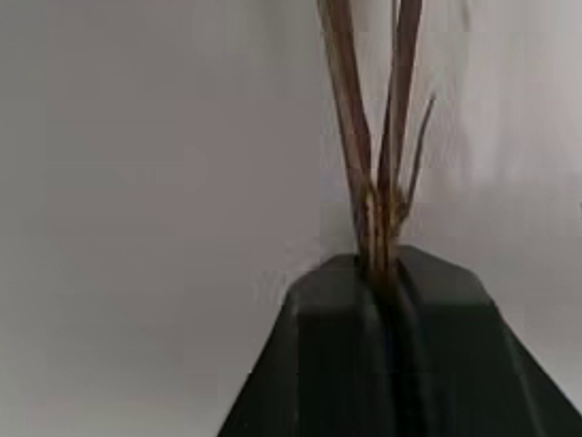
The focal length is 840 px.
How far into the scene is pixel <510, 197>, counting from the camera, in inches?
5 inches from the camera.

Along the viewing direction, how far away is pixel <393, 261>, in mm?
Approximately 85 millimetres.

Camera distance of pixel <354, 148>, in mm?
I'd say 106 millimetres.

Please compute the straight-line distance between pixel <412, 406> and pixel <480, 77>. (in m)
Approximately 0.06 metres.

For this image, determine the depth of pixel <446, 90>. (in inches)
Close to 4 inches.

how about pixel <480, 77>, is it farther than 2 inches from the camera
Yes

